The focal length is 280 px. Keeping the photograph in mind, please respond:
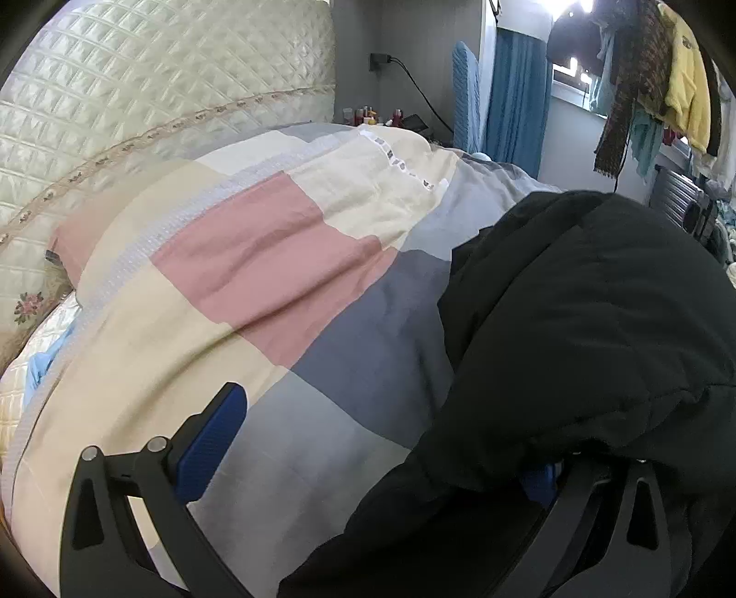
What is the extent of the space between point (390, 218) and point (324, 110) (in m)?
0.634

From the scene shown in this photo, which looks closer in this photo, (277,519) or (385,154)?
(277,519)

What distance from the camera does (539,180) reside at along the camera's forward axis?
157.9cm

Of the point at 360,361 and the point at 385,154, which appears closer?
the point at 360,361

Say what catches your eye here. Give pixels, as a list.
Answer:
- black jacket [574, 322]

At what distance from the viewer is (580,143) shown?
4.093 ft

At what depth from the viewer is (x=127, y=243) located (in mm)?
203

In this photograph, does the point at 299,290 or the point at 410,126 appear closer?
the point at 299,290

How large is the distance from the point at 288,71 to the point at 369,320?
2.304 ft

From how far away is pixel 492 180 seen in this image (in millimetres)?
468

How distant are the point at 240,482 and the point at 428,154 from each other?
0.617 m

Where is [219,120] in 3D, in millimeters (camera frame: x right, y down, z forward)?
(-302, -379, 440)

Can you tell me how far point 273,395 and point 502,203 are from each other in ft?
1.372

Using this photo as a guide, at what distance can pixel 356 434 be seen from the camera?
0.154m

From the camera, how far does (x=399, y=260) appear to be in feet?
0.944

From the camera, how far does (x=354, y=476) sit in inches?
5.22

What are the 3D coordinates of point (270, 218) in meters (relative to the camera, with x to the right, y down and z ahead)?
(-0.096, -0.086, 0.269)

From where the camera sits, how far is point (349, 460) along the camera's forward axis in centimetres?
14.0
